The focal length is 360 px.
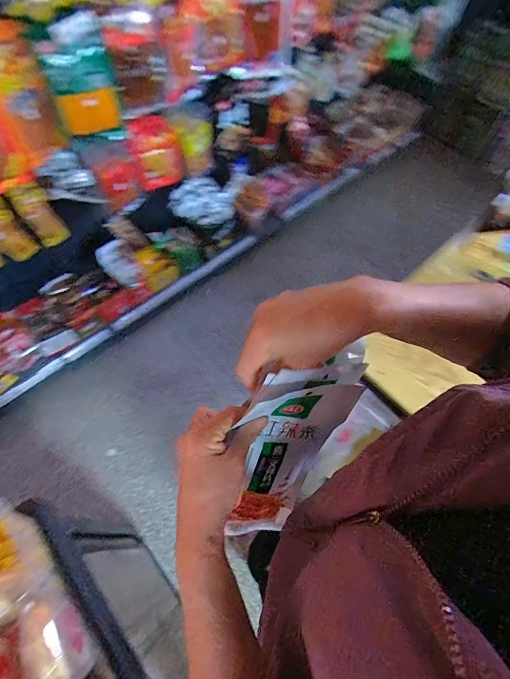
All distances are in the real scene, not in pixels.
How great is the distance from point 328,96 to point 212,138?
783mm

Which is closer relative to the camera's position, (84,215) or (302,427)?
(302,427)

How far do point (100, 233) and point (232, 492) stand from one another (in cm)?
138.4

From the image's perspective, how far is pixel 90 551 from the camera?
75.0 centimetres

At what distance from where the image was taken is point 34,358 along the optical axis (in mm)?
1336

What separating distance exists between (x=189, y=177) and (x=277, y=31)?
592 mm

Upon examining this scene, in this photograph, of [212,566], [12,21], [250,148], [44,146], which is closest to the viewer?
[212,566]

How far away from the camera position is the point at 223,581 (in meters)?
0.305

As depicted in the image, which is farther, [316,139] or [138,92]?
[316,139]

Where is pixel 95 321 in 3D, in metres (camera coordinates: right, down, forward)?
(-0.646, -0.071, 1.448)

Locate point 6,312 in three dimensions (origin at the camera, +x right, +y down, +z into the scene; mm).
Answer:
(-885, -96, 1275)

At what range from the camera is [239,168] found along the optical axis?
179.3 centimetres

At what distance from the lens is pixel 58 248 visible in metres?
1.298

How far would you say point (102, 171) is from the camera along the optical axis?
1240mm

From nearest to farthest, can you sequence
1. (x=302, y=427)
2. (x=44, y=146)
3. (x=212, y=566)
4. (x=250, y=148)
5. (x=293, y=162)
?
1. (x=212, y=566)
2. (x=302, y=427)
3. (x=44, y=146)
4. (x=250, y=148)
5. (x=293, y=162)

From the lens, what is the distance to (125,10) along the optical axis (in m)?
0.961

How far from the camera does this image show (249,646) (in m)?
0.287

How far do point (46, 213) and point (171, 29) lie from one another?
0.670m

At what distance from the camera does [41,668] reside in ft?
1.341

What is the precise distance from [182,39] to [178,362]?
1127mm

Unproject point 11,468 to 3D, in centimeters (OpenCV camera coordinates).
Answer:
(-92.6, 49.1, 134.8)

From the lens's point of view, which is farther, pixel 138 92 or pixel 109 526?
pixel 109 526

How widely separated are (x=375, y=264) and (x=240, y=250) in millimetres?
709
